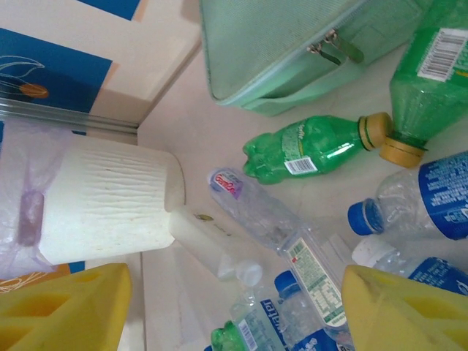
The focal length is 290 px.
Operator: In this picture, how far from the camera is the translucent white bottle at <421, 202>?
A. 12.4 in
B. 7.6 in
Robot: B
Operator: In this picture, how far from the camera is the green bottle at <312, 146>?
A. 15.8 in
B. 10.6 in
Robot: B
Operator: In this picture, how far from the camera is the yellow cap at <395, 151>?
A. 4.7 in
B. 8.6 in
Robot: B
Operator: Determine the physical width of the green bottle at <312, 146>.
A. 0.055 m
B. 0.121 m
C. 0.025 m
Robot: A
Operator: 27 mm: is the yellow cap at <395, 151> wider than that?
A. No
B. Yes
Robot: A
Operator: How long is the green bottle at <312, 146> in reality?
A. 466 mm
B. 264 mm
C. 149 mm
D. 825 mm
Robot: C
